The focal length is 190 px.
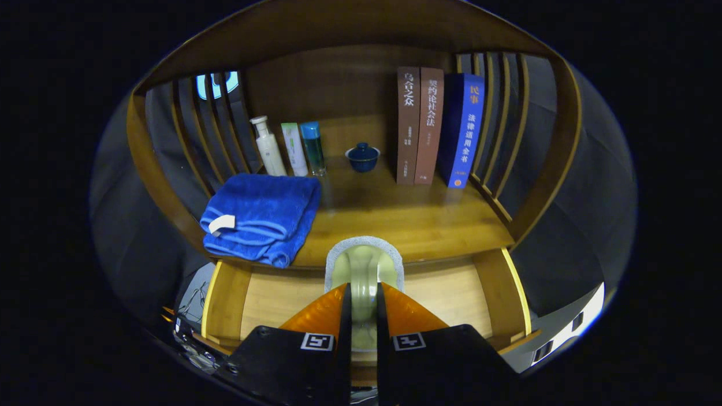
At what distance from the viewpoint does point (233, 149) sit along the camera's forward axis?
13.12 inches

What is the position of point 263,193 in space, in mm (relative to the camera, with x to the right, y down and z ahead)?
(-158, -19, 279)

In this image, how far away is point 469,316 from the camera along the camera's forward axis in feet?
0.768

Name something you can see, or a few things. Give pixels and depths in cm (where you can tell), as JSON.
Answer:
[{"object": "folded blue towel", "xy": [260, 216], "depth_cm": 24.0}, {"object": "small blue lidded cup", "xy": [363, 157], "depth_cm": 38.2}, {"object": "pale green cup", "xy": [364, 263]}, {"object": "white bottle", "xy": [268, 145], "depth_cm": 35.0}, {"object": "wooden countertop", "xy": [408, 222], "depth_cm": 29.2}, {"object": "open wooden drawer", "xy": [453, 292], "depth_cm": 28.0}]

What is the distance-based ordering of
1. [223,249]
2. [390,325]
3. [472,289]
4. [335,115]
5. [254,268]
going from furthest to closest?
[335,115], [254,268], [472,289], [223,249], [390,325]

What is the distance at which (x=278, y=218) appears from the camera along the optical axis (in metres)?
0.239

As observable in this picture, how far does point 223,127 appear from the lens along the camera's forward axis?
0.942ft

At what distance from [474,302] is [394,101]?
0.519 metres

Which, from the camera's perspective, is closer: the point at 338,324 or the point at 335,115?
the point at 338,324

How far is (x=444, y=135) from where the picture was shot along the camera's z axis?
32.5cm

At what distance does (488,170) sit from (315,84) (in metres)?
0.428

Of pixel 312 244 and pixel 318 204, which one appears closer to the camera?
pixel 312 244

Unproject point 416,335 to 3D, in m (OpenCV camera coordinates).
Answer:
(0.023, 0.063, 0.058)

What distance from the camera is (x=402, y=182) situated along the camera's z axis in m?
0.370

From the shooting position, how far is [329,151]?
48.2 centimetres

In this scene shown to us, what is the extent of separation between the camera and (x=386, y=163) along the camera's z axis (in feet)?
1.458

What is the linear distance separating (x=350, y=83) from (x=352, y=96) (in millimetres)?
39

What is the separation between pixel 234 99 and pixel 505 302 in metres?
0.724
